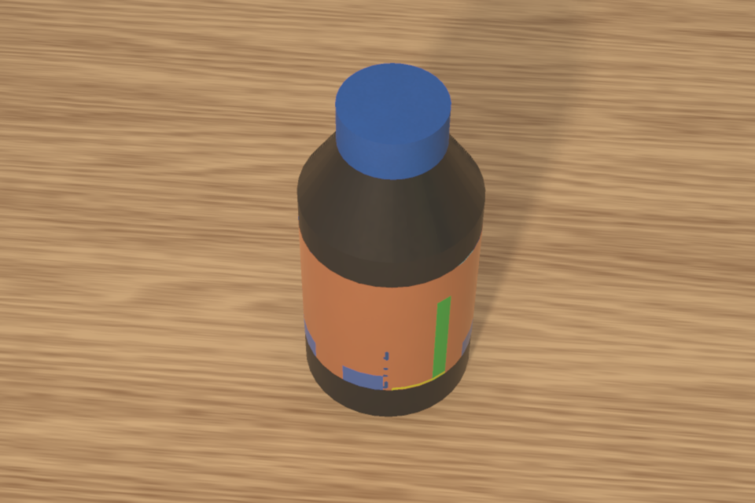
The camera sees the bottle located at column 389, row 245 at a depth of 35.5 cm.
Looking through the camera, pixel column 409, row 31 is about 52.9 cm away.
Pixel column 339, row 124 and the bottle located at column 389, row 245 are 3.5 cm apart.
